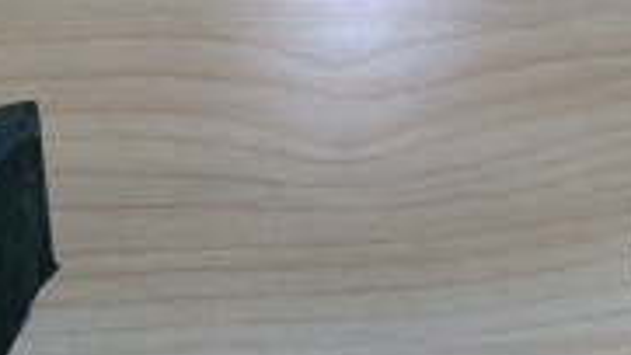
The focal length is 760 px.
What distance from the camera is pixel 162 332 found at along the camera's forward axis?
0.506 feet

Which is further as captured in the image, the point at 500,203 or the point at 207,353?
the point at 500,203

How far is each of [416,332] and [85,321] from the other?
0.223ft

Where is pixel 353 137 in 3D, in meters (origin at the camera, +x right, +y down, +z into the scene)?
(0.009, -0.010, 0.193)

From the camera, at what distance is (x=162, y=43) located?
20.8cm

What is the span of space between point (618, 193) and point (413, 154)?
0.166 ft

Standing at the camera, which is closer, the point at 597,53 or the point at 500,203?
the point at 500,203

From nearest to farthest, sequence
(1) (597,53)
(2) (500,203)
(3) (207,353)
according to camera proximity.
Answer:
1. (3) (207,353)
2. (2) (500,203)
3. (1) (597,53)

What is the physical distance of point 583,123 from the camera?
0.203 metres

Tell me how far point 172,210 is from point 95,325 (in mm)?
32

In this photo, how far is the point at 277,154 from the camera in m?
0.186

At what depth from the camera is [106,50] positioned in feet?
0.671

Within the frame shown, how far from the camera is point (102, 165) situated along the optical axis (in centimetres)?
17.9

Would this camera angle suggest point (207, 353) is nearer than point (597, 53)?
Yes

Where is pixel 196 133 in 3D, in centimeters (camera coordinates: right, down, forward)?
(-3.0, -1.1, 18.8)

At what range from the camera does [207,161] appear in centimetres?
18.3

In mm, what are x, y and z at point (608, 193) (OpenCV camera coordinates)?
(71, 4, 189)

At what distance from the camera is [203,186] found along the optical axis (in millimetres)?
178

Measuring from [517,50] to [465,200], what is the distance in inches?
2.37

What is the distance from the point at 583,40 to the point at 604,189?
5.7cm

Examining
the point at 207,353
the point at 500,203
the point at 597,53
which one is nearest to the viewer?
the point at 207,353

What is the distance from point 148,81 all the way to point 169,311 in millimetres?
69

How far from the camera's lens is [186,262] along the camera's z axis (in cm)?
16.5
